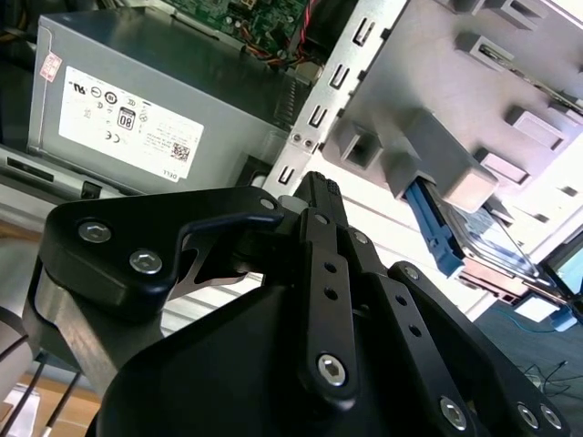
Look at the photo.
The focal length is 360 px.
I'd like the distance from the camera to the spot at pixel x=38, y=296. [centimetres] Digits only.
7.9
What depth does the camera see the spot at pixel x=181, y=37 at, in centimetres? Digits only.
26.4
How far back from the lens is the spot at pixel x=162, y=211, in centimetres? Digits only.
9.1
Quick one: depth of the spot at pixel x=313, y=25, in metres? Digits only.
0.176
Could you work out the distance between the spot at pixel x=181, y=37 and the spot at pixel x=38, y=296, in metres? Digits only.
0.239
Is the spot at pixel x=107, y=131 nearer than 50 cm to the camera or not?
yes
